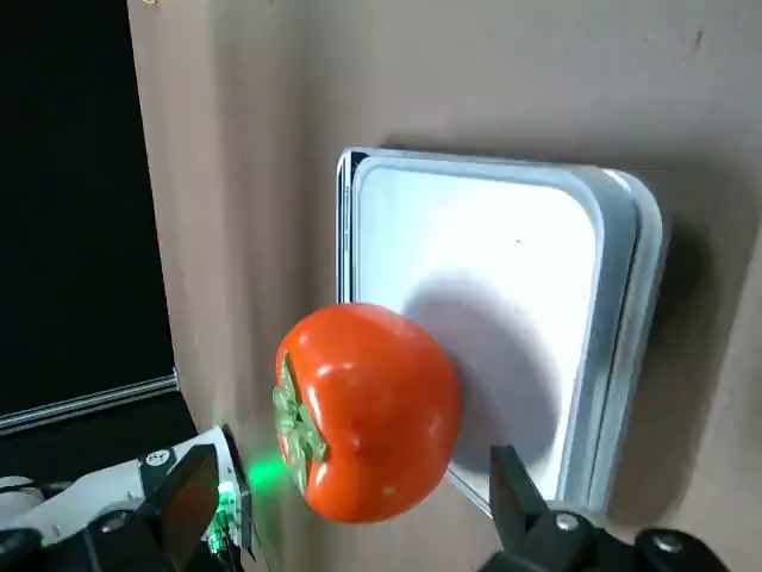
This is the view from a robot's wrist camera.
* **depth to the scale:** 0.172 m
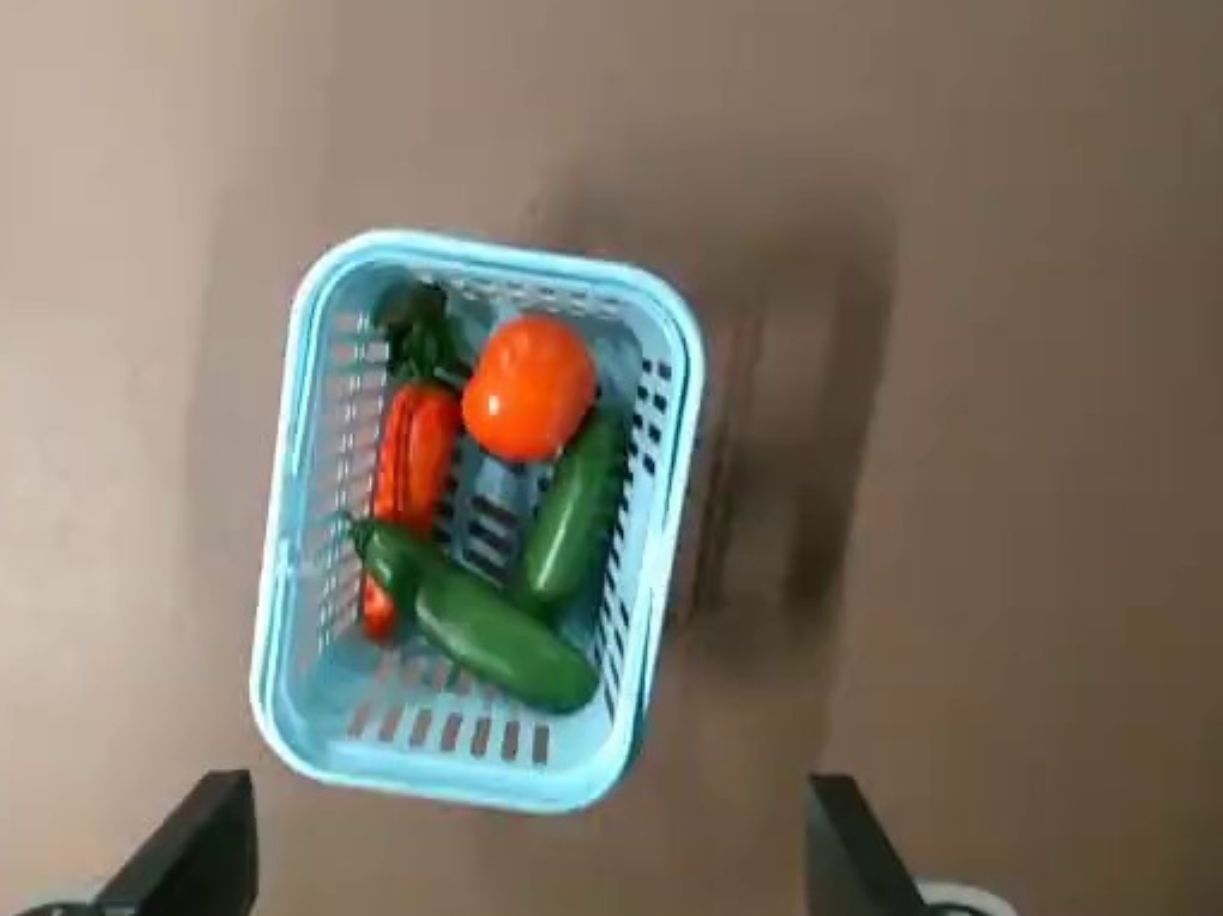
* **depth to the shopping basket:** 0.604 m
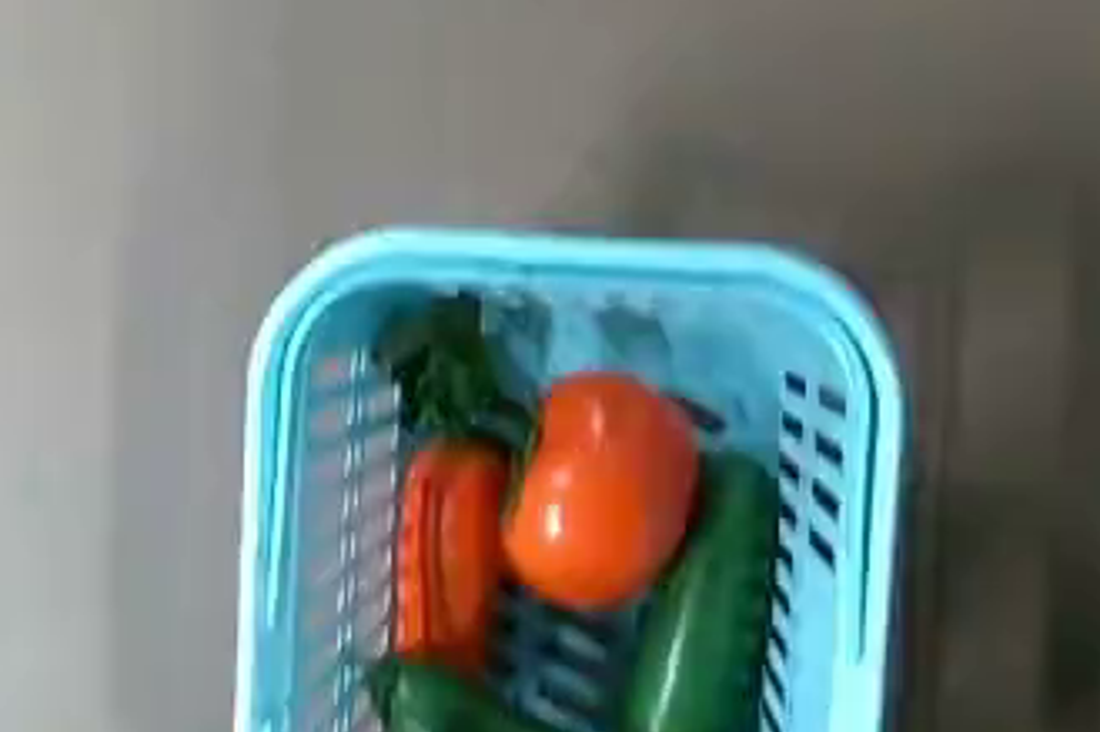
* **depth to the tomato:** 0.465 m
